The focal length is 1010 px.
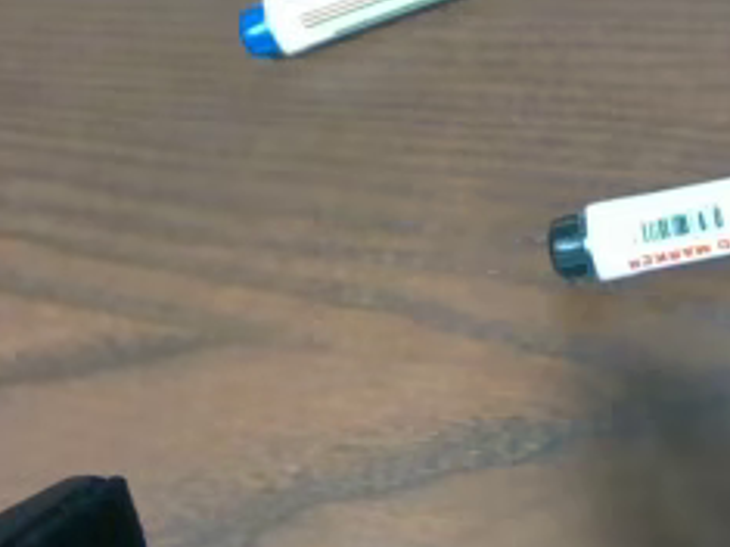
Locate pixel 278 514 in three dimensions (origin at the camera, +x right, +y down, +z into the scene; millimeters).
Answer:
(-16, 47, 213)

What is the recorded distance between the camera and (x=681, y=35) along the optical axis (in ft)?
0.739

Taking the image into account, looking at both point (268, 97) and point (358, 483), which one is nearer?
point (358, 483)

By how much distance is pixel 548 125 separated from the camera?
0.750 ft

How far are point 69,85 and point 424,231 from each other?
118mm

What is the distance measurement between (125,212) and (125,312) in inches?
1.08

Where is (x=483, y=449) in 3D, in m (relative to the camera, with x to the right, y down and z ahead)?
(0.024, 0.034, 0.202)

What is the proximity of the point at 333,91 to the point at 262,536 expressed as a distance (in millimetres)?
107

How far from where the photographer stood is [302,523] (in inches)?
8.30

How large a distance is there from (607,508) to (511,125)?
0.298ft

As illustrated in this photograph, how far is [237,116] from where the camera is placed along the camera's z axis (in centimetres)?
26.5

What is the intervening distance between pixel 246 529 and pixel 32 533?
12.8cm

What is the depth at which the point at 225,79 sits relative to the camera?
0.271 m

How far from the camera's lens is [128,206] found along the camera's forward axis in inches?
10.39

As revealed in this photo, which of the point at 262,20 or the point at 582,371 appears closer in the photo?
the point at 582,371

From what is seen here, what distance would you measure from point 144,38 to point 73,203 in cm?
5.1

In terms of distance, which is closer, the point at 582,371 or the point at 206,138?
the point at 582,371

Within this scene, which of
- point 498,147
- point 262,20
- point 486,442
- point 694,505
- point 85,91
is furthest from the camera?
point 85,91

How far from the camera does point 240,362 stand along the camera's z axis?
0.232 metres

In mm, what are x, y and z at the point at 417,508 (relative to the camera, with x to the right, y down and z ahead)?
(11, 45, 202)

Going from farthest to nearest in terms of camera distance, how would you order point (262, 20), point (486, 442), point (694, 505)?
point (262, 20) > point (486, 442) > point (694, 505)

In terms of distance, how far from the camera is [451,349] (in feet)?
0.701

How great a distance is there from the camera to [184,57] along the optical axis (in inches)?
11.04
